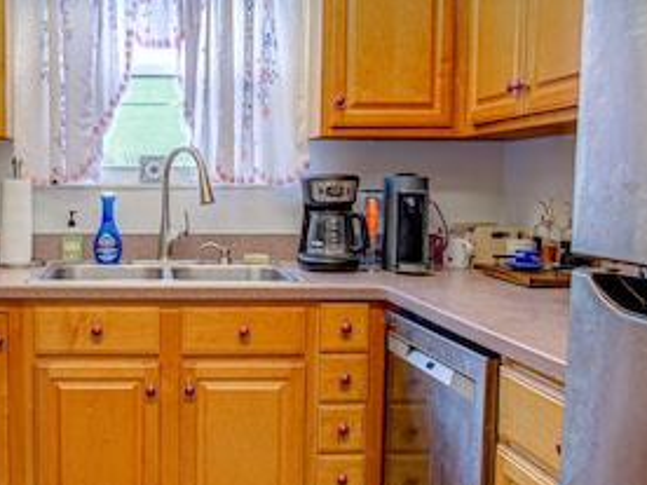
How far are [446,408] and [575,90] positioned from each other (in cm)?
82

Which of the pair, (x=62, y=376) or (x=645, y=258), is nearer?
(x=645, y=258)

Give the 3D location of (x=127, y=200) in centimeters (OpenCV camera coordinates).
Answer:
(-73, -16, 265)

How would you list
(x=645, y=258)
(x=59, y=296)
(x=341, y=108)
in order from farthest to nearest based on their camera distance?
(x=341, y=108) > (x=59, y=296) > (x=645, y=258)

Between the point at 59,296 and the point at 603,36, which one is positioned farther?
the point at 59,296

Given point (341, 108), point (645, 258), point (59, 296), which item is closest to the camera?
point (645, 258)

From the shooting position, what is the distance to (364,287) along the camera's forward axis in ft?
7.30

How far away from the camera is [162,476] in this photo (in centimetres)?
214

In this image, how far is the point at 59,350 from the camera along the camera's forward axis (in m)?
2.04

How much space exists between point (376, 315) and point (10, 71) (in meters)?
1.56

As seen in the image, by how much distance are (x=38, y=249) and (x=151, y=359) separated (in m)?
0.77

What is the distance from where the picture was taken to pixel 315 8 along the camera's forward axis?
2.73 meters

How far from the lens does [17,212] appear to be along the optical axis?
236 centimetres

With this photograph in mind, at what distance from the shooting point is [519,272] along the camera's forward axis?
7.69 ft

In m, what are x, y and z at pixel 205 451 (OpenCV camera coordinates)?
(-0.36, 0.62, 2.17)

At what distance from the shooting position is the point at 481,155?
115 inches

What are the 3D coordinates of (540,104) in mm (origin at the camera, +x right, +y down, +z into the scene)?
(549, -369, 2127)

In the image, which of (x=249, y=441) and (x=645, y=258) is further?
(x=249, y=441)

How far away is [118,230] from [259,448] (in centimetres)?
94

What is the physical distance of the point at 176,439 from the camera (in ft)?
7.04

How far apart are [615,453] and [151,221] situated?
2.07m

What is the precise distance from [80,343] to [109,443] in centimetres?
31

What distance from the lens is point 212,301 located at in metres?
2.13
